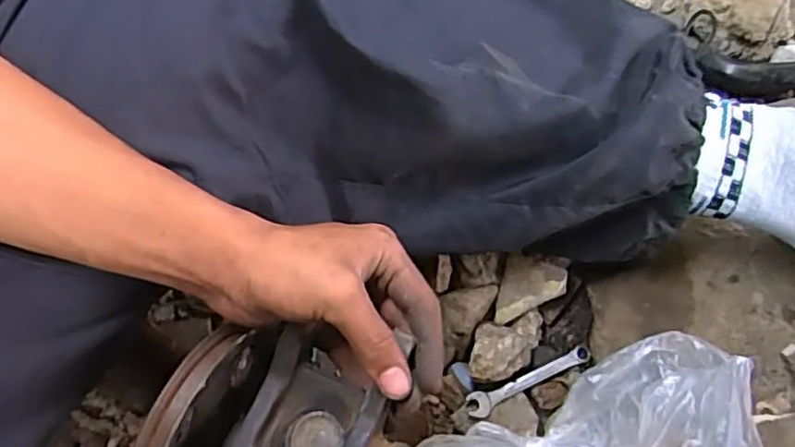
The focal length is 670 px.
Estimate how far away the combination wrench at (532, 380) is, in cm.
48.5
